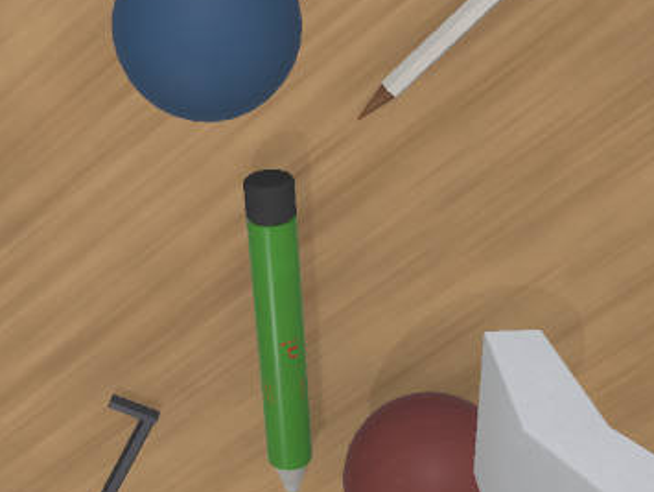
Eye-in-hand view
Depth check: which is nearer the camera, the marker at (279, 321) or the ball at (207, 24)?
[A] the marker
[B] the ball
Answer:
B
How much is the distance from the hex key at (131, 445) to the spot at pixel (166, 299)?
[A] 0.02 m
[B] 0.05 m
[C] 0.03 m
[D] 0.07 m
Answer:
D
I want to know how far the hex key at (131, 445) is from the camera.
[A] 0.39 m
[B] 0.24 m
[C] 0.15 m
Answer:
A
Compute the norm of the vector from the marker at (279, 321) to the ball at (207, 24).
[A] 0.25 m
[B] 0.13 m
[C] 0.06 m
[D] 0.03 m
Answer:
B
